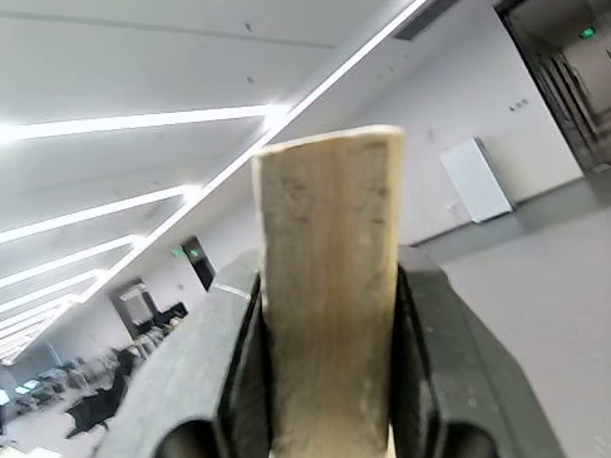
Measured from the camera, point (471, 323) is 2.4 in away.
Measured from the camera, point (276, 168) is 2.5 in away.
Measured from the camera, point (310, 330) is 2.7 in away.
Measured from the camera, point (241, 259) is 3.2 in away.
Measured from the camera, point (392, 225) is 2.5 in away.
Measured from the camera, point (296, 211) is 2.5 in away.
